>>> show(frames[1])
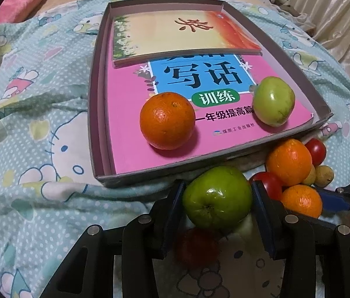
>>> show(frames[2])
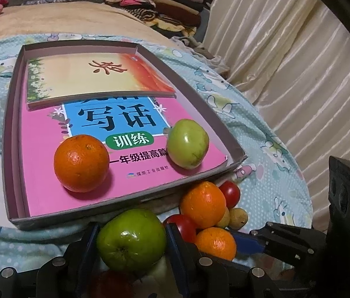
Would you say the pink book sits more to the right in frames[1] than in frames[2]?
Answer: Yes
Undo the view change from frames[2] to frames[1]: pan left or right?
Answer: Right
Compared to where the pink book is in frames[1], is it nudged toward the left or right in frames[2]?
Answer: Left
